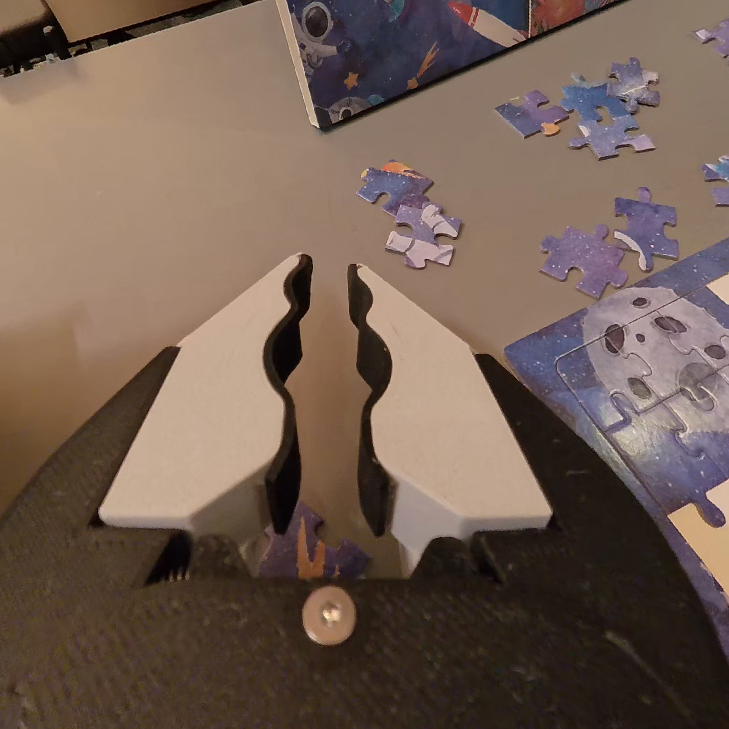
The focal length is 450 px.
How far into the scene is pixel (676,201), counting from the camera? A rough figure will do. 0.22 metres.
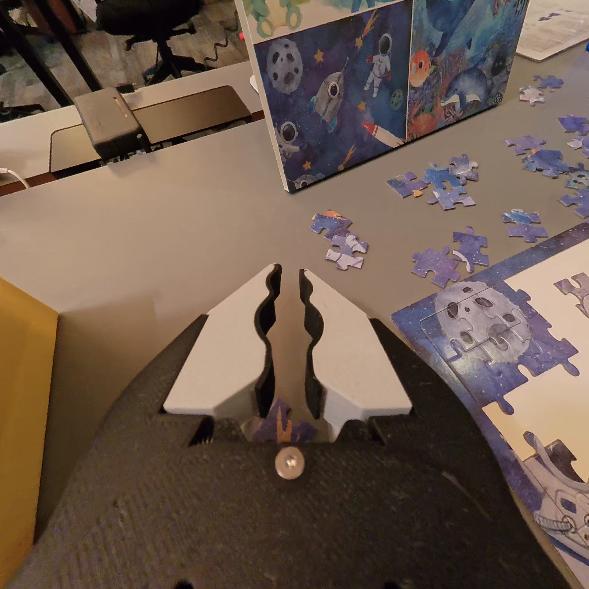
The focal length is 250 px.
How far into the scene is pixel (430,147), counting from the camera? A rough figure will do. 0.28 metres.
